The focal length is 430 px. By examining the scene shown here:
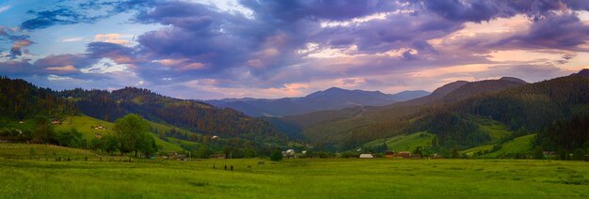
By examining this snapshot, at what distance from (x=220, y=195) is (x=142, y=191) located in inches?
261

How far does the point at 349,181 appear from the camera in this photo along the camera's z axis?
188 ft

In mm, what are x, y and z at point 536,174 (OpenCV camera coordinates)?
(41884, 12931, 73938)

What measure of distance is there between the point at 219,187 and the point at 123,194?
14428 mm

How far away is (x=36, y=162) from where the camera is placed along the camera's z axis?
64.0 m

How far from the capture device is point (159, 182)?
151ft

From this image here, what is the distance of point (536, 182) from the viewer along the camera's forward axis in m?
60.1

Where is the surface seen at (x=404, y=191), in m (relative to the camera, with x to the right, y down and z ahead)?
(11.89, 10.05, 46.38)

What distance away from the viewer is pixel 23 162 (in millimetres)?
62688

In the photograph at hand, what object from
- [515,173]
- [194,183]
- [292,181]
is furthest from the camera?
[515,173]

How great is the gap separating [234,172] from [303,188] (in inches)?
1061

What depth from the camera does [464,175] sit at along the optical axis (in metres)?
76.8

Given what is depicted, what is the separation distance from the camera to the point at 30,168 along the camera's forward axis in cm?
5403

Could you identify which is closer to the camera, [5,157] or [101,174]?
[101,174]

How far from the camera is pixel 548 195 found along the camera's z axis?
45969 millimetres

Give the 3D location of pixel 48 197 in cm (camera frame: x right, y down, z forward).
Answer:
(-1648, 658, 2864)

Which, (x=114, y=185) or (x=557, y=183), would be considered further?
(x=557, y=183)

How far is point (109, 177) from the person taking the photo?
4778cm

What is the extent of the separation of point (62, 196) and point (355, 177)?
44480 millimetres

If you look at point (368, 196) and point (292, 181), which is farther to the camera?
point (292, 181)

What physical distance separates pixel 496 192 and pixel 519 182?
1436cm

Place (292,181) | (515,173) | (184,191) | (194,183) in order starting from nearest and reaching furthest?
(184,191), (194,183), (292,181), (515,173)

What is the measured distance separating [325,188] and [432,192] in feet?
38.9
